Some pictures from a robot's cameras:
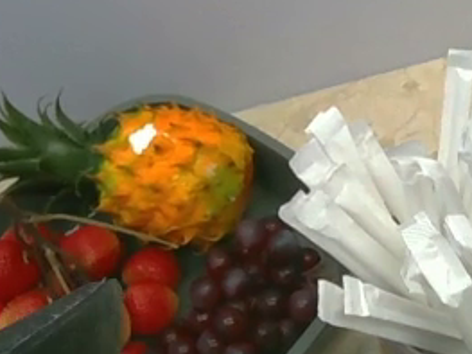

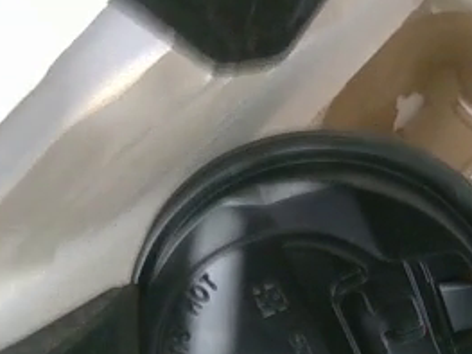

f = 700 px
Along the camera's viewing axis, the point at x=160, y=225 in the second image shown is 0.151 metres out.
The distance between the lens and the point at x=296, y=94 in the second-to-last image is 0.618 metres.
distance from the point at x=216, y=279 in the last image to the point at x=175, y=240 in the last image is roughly 0.012 metres
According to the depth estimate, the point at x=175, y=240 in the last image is 0.147 metres from the camera.
